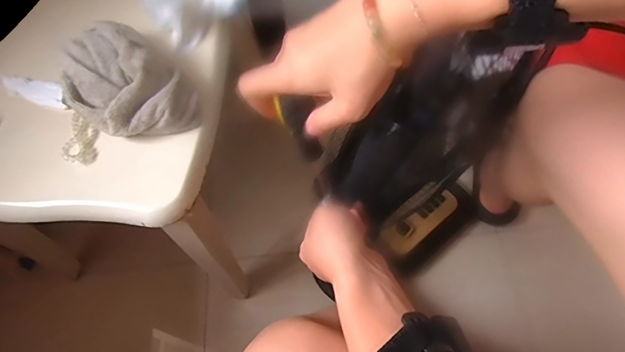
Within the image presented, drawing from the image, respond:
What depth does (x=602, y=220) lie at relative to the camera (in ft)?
1.26

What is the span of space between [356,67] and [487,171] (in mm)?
655

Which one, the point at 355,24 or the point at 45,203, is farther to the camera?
the point at 45,203

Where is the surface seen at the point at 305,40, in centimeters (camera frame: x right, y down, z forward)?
(-0.5, -9.3, 28.7)

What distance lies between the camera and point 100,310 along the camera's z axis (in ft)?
4.17

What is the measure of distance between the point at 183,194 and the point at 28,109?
24.9cm

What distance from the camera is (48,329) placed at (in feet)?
3.68

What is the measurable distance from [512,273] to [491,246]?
2.47 inches

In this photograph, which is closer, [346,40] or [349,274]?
[346,40]

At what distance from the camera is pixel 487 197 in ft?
2.71

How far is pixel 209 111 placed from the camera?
50.8 cm

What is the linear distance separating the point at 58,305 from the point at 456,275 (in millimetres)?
1055

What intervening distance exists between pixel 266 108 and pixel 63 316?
1.15 m

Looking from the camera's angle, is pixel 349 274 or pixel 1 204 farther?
pixel 1 204

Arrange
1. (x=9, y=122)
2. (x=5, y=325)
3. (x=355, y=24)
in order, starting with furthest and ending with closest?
(x=5, y=325), (x=9, y=122), (x=355, y=24)

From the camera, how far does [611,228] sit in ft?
1.25

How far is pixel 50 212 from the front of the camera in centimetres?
46.4

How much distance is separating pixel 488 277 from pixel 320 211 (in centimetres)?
58.0

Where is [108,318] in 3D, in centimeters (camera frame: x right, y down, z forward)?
(-62.7, 43.8, 128.8)

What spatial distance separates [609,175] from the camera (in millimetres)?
366

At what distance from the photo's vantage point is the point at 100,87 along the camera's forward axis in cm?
47.0

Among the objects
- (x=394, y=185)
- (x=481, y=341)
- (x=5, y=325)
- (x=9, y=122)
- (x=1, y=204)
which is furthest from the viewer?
(x=5, y=325)

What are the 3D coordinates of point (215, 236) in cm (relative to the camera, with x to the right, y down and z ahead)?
(-14.5, 8.9, 62.4)
